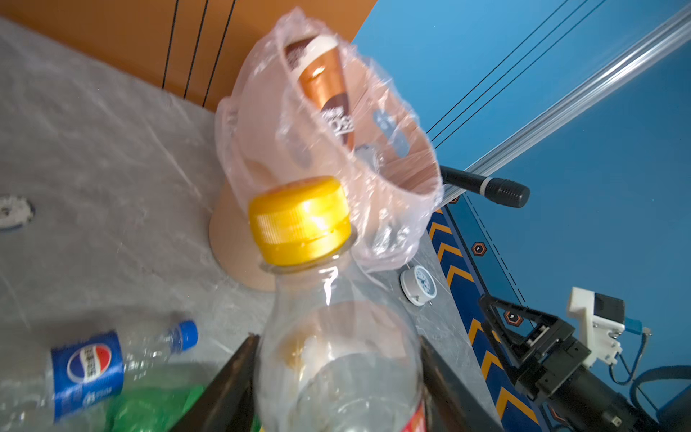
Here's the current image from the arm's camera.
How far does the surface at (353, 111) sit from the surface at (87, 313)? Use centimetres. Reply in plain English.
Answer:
About 40 cm apart.
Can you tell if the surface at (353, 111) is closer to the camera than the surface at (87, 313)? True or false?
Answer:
False.
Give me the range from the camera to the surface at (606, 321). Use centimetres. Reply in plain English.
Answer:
Close to 28 cm.
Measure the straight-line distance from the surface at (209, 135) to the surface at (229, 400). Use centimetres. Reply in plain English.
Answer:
Best guess: 51 cm.
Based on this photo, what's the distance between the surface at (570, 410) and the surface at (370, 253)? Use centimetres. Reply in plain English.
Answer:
28 cm or so.
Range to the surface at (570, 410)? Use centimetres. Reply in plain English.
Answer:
It's about 25 cm away.
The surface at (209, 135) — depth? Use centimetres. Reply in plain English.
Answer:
Estimated at 49 cm.
